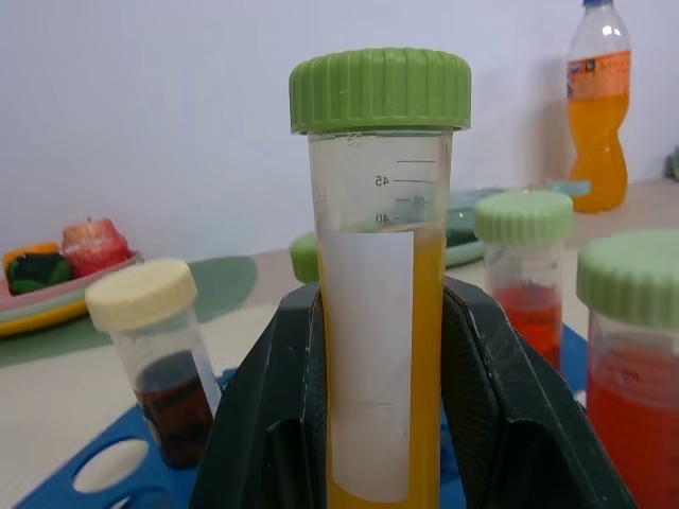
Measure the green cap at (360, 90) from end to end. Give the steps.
True size: about 3.2 cm
Opposite edges: (289, 92), (471, 87)
Size in pixels = sqrt((471 - 289)^2 + (92 - 87)^2) = 182 px
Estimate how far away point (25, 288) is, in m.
0.431
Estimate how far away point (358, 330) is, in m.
0.079
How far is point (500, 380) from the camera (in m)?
0.061
